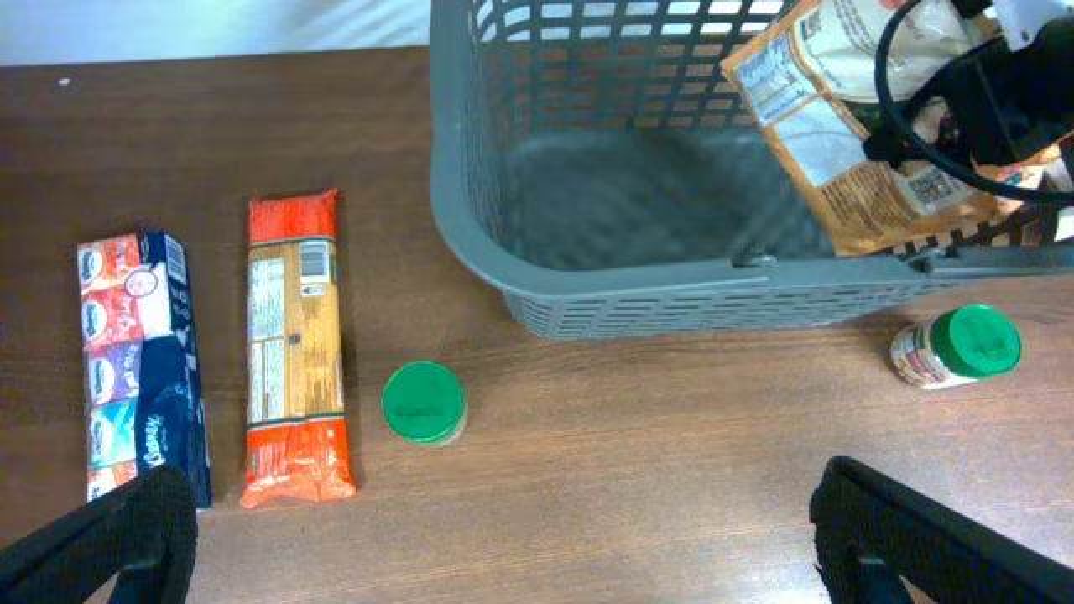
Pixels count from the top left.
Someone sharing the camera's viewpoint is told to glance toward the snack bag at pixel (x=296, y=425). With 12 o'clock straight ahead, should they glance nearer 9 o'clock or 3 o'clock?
9 o'clock
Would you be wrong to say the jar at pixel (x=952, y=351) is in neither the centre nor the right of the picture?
yes
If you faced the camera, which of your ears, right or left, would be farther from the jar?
right
